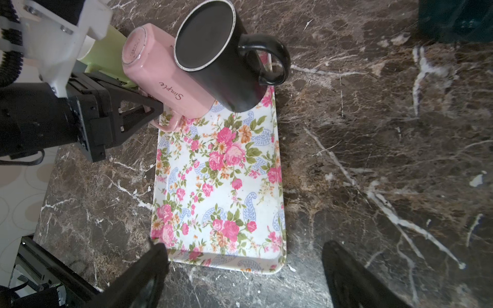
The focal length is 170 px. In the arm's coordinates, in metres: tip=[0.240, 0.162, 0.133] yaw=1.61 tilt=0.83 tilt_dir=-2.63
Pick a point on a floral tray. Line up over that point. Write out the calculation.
Floral tray: at (221, 186)
Spot straight below the gripper: (291, 222)
Gap right in the picture ~ -0.092 m
Gap up in the picture ~ 0.042 m
Picture right, in the arm's axes = (cos(yaw), sin(yaw)) = (cos(1.61), sin(1.61)) = (-0.039, 0.999)
Picture up, in the arm's axes = (-sin(yaw), cos(yaw)) = (-0.999, -0.039)
Move = gap right * picture right + gap up * picture up = -0.092 * (-0.039, 0.999) + 0.042 * (-0.999, -0.039) = (-0.038, -0.094) m
Target = tip + move = (0.240, 0.162) + (-0.038, -0.094) = (0.202, 0.068) m
Distance to move = sqrt((-0.038)**2 + (-0.094)**2) = 0.101 m
Lined up before the move (within 0.02 m)? 0.101 >= 0.02, so no
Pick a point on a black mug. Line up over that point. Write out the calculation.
Black mug: at (213, 61)
Spot straight below the gripper: (291, 222)
Gap right in the picture ~ -0.040 m
Gap up in the picture ~ 0.144 m
Picture right, in the arm's axes = (cos(yaw), sin(yaw)) = (cos(1.61), sin(1.61)) = (-0.039, 0.999)
Picture up, in the arm's axes = (-sin(yaw), cos(yaw)) = (-0.999, -0.039)
Move = gap right * picture right + gap up * picture up = -0.040 * (-0.039, 0.999) + 0.144 * (-0.999, -0.039) = (-0.142, -0.046) m
Target = tip + move = (0.240, 0.162) + (-0.142, -0.046) = (0.098, 0.116) m
Distance to move = sqrt((-0.142)**2 + (-0.046)**2) = 0.149 m
Lined up before the move (within 0.02 m)? 0.149 >= 0.02, so no
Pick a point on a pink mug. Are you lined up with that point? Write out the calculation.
Pink mug: at (159, 77)
Spot straight below the gripper: (291, 222)
Gap right in the picture ~ -0.123 m
Gap up in the picture ~ 0.158 m
Picture right, in the arm's axes = (cos(yaw), sin(yaw)) = (cos(1.61), sin(1.61)) = (-0.039, 0.999)
Picture up, in the arm's axes = (-sin(yaw), cos(yaw)) = (-0.999, -0.039)
Move = gap right * picture right + gap up * picture up = -0.123 * (-0.039, 0.999) + 0.158 * (-0.999, -0.039) = (-0.153, -0.129) m
Target = tip + move = (0.240, 0.162) + (-0.153, -0.129) = (0.087, 0.033) m
Distance to move = sqrt((-0.153)**2 + (-0.129)**2) = 0.200 m
Lined up (within 0.02 m)? 0.200 >= 0.02, so no
